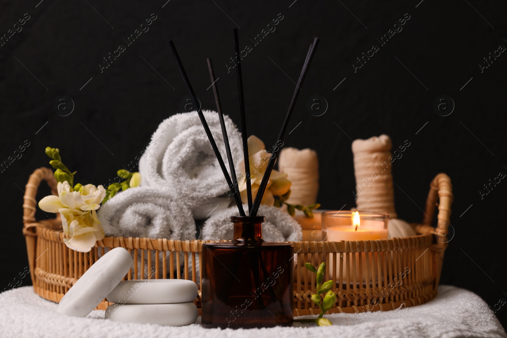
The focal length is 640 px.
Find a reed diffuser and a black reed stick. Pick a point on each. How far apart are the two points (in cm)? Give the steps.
Reed diffuser: pixel (246, 258), depth: about 48.5 cm
Black reed stick: pixel (243, 121), depth: about 51.7 cm
Difference across the image: about 10.7 cm
Depth difference = 51.7 - 48.5 = 3.2 cm
Straight-line distance = sqrt(difference across the image^2 + depth difference^2) = sqrt(10.7^2 + 3.2^2) = 11.2 cm
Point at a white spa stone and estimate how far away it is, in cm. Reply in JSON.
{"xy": [153, 313], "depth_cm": 50.5}
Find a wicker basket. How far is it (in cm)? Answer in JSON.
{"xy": [351, 289], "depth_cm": 58.1}
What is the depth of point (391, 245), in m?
0.593
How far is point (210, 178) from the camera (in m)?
0.618
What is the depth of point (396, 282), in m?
0.605
